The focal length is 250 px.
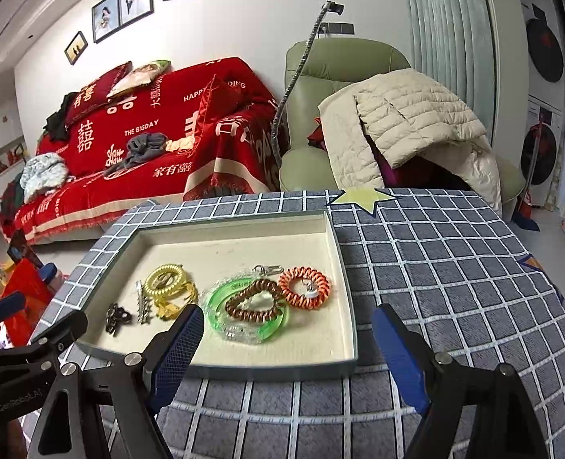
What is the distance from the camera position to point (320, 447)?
12.5 centimetres

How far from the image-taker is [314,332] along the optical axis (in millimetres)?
212

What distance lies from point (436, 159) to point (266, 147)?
28.78 inches

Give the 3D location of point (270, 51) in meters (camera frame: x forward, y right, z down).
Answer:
(1.380, -0.083, -1.204)

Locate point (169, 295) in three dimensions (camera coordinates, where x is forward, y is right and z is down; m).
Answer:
(0.263, -0.132, 0.075)

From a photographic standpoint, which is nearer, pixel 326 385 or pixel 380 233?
pixel 326 385

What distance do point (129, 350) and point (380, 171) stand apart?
2.043 ft

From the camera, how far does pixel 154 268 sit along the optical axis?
310mm

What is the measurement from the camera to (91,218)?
3.645ft

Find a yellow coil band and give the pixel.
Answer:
(167, 278)

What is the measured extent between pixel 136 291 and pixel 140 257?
0.075 metres

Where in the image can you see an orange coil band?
(304,283)

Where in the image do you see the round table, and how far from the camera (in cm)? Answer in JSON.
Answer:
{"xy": [457, 289], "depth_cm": 22.4}

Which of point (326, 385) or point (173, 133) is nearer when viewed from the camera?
point (326, 385)

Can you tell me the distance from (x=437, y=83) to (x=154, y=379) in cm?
95.6

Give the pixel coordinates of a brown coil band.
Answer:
(255, 300)

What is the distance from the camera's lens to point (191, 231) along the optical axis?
0.346m

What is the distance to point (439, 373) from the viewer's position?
60mm

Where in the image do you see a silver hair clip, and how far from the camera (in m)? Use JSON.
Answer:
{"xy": [143, 304], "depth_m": 0.250}

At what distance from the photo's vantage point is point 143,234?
35.0 centimetres

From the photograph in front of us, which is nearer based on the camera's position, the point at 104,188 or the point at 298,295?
the point at 298,295

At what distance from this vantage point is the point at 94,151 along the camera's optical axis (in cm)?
148.8

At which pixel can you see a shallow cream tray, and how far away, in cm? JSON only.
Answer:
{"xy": [345, 281], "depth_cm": 21.9}
